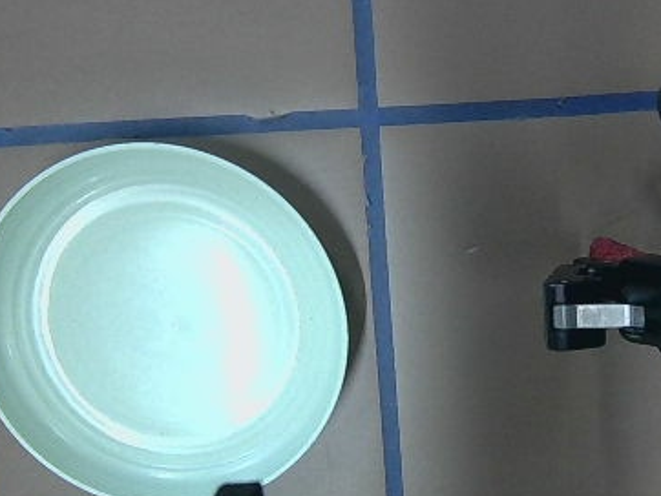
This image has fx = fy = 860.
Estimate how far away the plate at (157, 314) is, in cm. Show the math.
Physical size ≈ 19.8 cm
Edge pixels: (78, 483), (237, 167)
Size in pixels = √((237 - 78)² + (483 - 167)²) = 354 px
Depth = focal length · physical size / size in pixels = 860 · 19.8 / 354 = 48.1 cm
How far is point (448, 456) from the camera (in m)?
0.49
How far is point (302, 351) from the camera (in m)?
0.47
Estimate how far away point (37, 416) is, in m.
0.47
